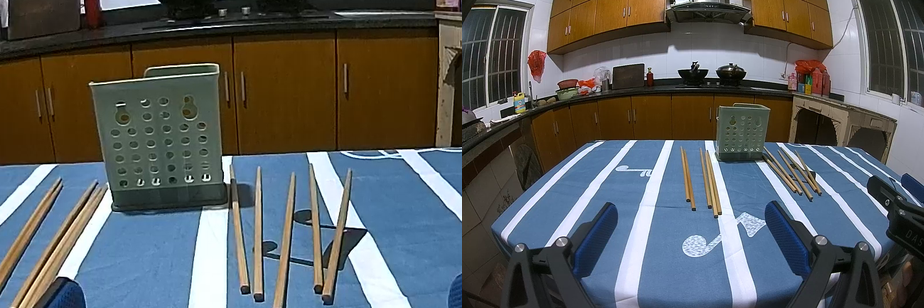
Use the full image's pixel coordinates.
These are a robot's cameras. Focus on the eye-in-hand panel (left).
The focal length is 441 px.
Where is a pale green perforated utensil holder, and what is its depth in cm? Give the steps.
Position in the image: (161, 140)
Edge pixels: (100, 144), (221, 133)
Apparent span = sqrt((221 - 100)^2 + (144 - 133)^2) = 121 px
Physical span ≈ 13.0 cm
Distance = focal length * physical span / apparent span = 441 * 13.0 / 121 = 47.4 cm
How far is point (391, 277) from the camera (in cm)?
33.5
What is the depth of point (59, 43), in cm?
153.2
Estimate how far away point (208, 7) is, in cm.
177.0
